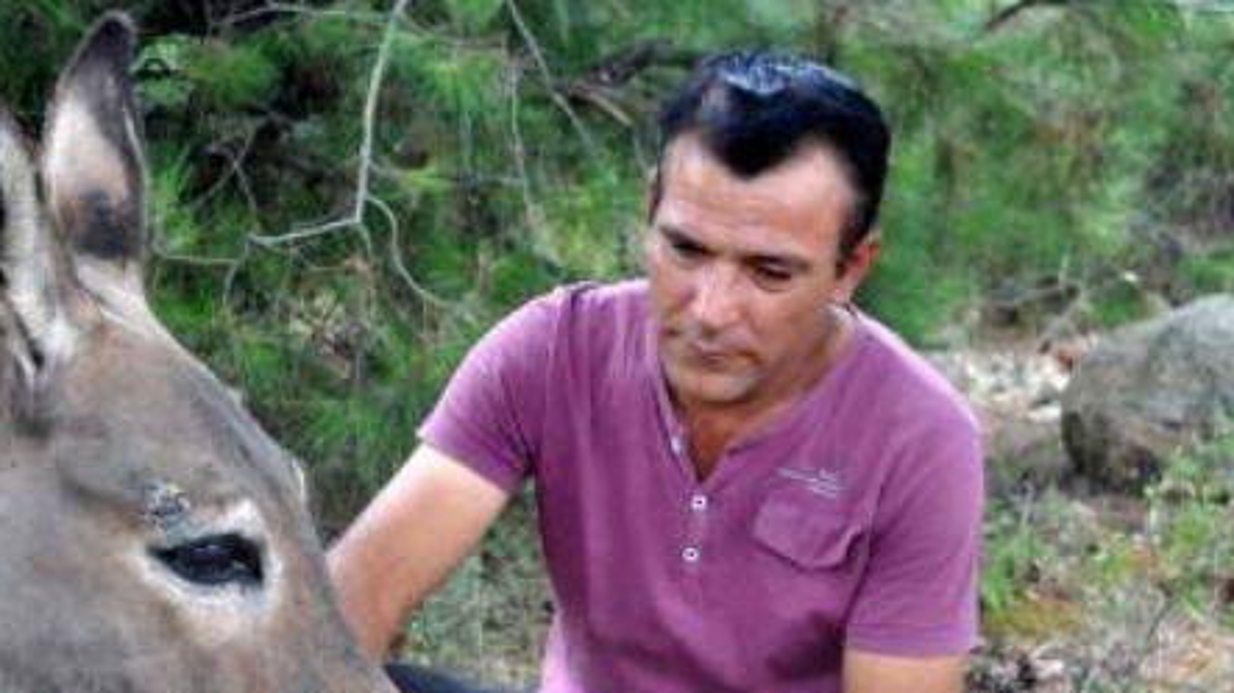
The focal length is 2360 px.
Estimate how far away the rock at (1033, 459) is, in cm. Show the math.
Edge pixels: (1027, 412), (1027, 496)
Actual span ~ 26.5 cm
Span in the image = 496 - 412 = 84 px
Depth = focal length * actual span / span in the image = 2360 * 26.5 / 84 = 744.5 cm
